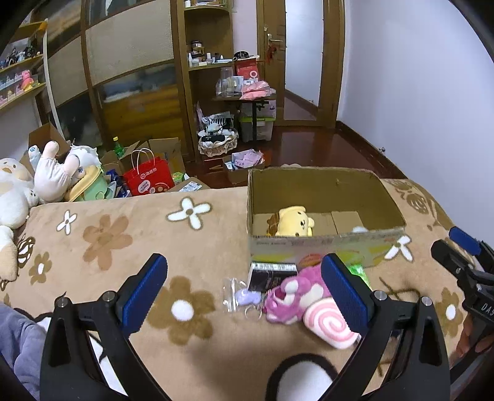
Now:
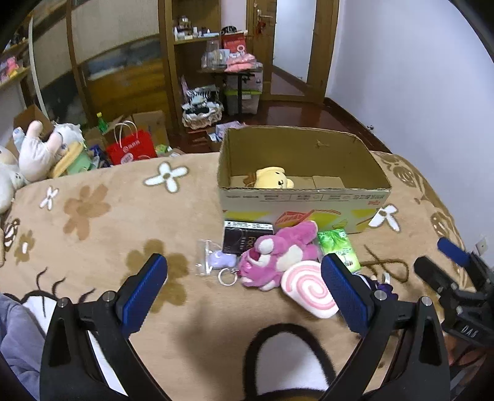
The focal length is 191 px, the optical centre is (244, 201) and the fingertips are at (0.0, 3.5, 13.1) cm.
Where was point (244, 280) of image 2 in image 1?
[269, 316]
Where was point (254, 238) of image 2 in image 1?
[279, 279]
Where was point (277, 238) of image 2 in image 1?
[301, 279]
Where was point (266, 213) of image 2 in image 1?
[291, 255]
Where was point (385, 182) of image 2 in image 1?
[400, 219]
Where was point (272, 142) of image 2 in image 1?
[294, 182]
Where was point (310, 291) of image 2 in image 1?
[330, 325]
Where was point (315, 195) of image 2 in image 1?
[336, 239]
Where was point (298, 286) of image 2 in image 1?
[319, 321]
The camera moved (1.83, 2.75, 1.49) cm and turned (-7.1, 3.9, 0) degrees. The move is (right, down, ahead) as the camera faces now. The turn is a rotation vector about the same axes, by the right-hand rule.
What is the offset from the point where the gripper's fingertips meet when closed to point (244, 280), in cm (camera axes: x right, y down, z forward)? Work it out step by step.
In image 1: (269, 316)
Lens distortion: too large to triangulate
Depth ≈ 21.9 cm
Right of the camera ≈ 0.1 cm
Down from the camera ≈ 9.6 cm
From the fingertips = (right, down, depth) - fingertips = (0.1, 9.6, 21.9) - (0.0, 3.5, 13.1) = (0.1, 6.1, 8.8) cm
If I closed now, would that point be between the fingertips? no
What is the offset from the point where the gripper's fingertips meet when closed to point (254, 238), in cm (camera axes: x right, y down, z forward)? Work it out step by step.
In image 1: (279, 279)
Lens distortion: too large to triangulate
Depth ≈ 24.5 cm
Right of the camera = (x - centre x) * depth / focal length = (254 - 244) * 24.5 / 191 = 1.3 cm
Down from the camera = (y - centre y) * depth / focal length = (238 - 201) * 24.5 / 191 = 4.7 cm
From the fingertips = (right, down, depth) - fingertips = (1.3, 4.7, 24.5) - (0.0, 3.5, 13.1) = (1.3, 1.2, 11.4) cm
If I closed now, would that point be between the fingertips? no
